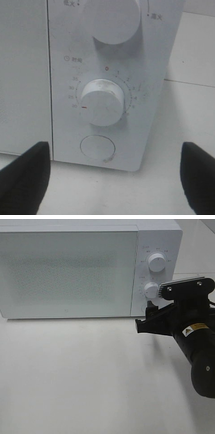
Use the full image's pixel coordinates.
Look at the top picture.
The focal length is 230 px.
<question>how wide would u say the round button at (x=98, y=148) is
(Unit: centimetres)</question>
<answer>For the round button at (x=98, y=148), the width is 4 centimetres.</answer>
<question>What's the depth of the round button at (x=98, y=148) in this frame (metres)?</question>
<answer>The round button at (x=98, y=148) sits 0.24 metres from the camera.</answer>
